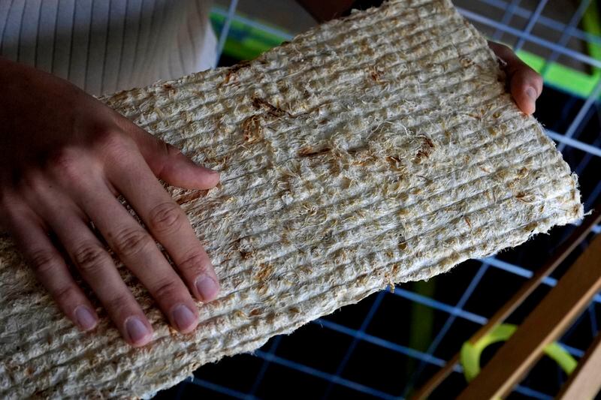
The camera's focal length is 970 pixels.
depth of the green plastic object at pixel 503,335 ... 69.1 centimeters.
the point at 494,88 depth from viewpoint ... 46.7 centimeters.
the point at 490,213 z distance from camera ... 43.3 centimeters.
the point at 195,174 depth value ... 41.5 centimeters.
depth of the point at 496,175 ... 44.3 centimeters.
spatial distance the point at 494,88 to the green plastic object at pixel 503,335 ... 27.5 centimeters.
